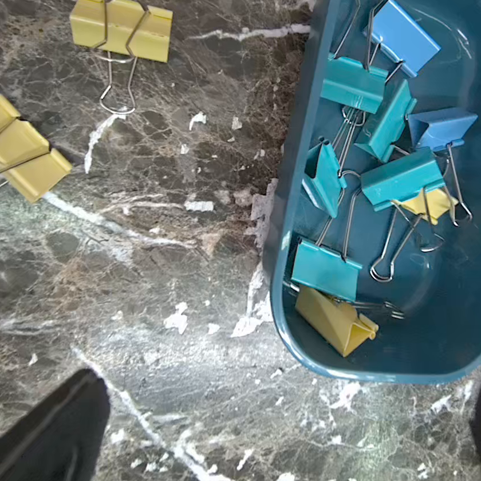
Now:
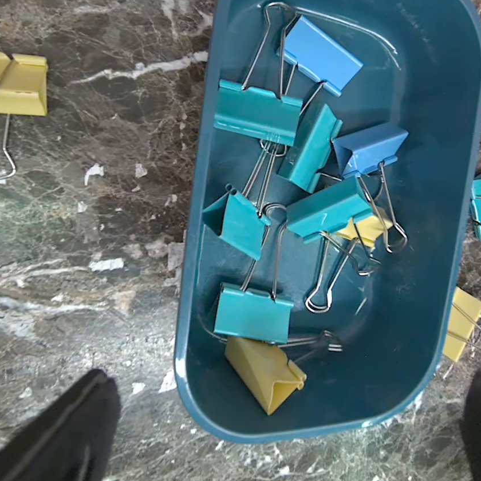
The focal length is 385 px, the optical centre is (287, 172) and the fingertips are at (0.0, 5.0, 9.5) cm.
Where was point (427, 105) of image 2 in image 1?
out of view
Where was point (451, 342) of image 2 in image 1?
out of view
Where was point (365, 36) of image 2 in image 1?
[440, 25]
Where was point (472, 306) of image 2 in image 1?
out of view
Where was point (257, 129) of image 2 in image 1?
[349, 91]
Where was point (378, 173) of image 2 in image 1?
[445, 154]
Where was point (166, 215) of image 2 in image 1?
[254, 168]
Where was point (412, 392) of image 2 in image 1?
[472, 365]
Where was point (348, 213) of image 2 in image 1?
[420, 182]
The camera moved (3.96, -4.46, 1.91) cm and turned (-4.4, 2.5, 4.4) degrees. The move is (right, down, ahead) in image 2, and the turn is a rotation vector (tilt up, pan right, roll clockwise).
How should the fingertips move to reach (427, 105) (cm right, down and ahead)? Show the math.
Same point in image 1: out of view, so can't triangulate
Estimated depth: about 25.7 cm
Right of the camera: about 9.4 cm
Down from the camera: about -4.2 cm
From the fingertips = (right, down, depth) - fingertips = (9.4, -4.2, 25.7) - (0.0, 5.0, 9.5) = (9.4, -9.2, 16.2) cm
Is that point where the fingertips would close? no
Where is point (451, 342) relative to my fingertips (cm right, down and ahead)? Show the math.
Same point in image 1: out of view, so can't triangulate
Estimated depth: about 31.0 cm
Right of the camera: about 13.2 cm
Down from the camera: about 12.8 cm
From the fingertips = (right, down, depth) - fingertips = (13.2, 12.8, 31.0) - (0.0, 5.0, 9.5) = (13.2, 7.8, 21.5) cm
Is that point where the fingertips would close? no
